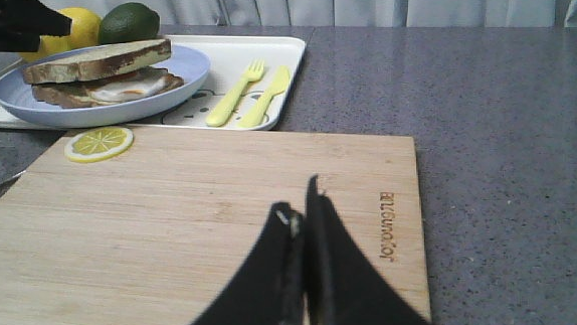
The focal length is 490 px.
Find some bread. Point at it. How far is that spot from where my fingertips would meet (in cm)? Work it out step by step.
Where the fingertips would meet: pixel (306, 238), depth ≈ 11.7 cm
Bread: pixel (108, 60), depth ≈ 47.2 cm
Ahead = object depth − fingertip depth = 47.2 − 11.7 = 35.5 cm
Right of the fingertips ≈ -17.9 cm
Down from the fingertips ≈ -7.1 cm
Straight-line distance = √(ahead² + right² + down²) = √(35.5² + (-17.9)² + (-7.1)²) = 40.4 cm
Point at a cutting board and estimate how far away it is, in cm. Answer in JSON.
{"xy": [101, 257], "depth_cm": 32.9}
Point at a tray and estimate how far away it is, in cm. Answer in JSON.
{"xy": [230, 53], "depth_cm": 68.4}
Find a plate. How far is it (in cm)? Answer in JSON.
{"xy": [188, 62], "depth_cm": 60.2}
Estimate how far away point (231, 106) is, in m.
0.532
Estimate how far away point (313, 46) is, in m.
0.704
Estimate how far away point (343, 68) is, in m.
0.629
